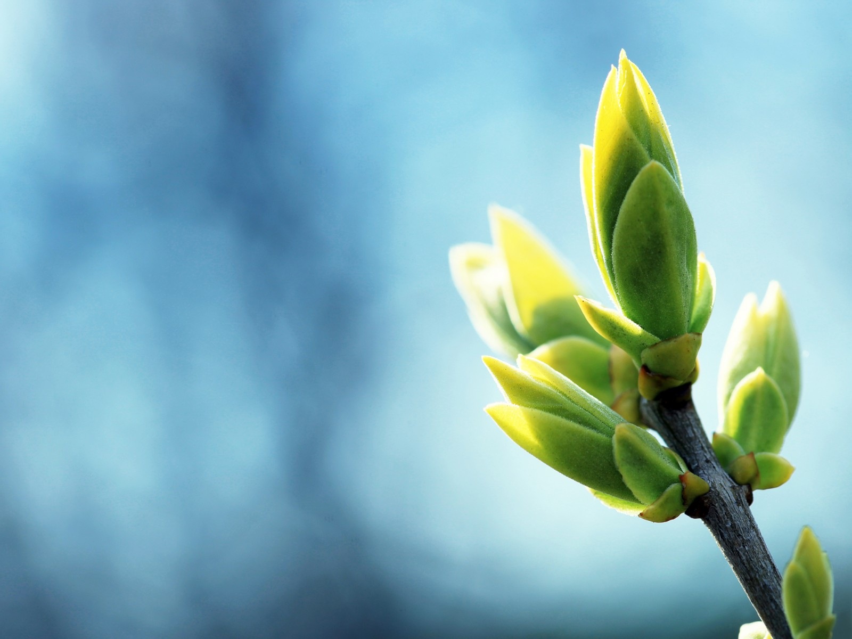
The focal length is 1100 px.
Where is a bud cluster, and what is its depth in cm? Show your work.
Position in the image: (590, 442)
Edges: (485, 362), (686, 507)
Span in the image = √((686 − 485)² + (507 − 362)²) = 248 px
Actual span ≈ 1.8 cm
Depth = focal length × actual span / span in the image = 1100 × 1.8 / 248 = 8.0 cm
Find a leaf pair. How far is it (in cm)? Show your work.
Position in the image: (643, 232)
Edges: (623, 51), (666, 386)
Span in the image = √((666 − 623)² + (386 − 51)²) = 338 px
Actual span ≈ 2.5 cm
Depth = focal length × actual span / span in the image = 1100 × 2.5 / 338 = 8.1 cm
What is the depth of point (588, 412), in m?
0.082
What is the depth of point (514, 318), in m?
0.108
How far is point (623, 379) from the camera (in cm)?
10.0
